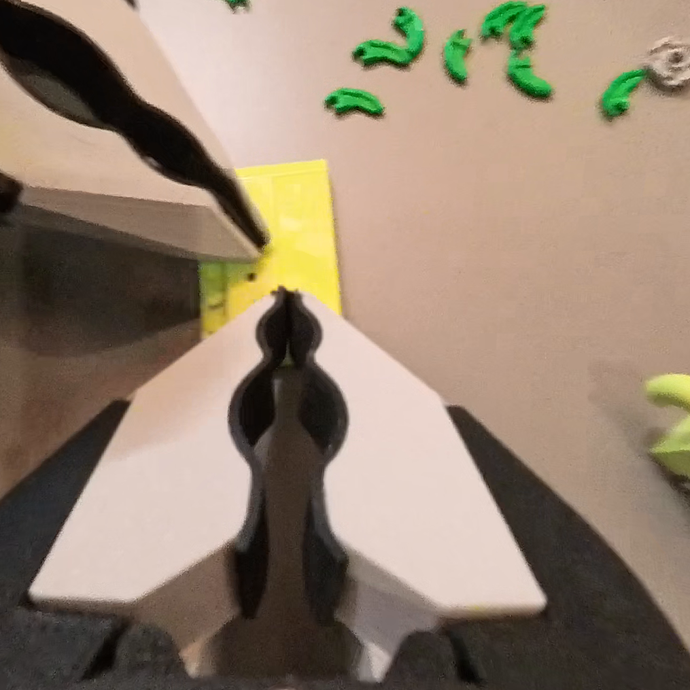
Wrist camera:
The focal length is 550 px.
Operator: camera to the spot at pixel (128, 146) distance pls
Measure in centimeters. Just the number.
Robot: 12.4
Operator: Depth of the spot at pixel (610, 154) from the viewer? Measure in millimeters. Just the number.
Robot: 180
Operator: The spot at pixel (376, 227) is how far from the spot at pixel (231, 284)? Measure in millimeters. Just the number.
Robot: 49
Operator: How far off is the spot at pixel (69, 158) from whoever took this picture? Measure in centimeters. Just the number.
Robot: 11.4
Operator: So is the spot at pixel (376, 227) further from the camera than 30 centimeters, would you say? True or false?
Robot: False.
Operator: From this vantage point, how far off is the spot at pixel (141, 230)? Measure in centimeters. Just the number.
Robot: 12.9
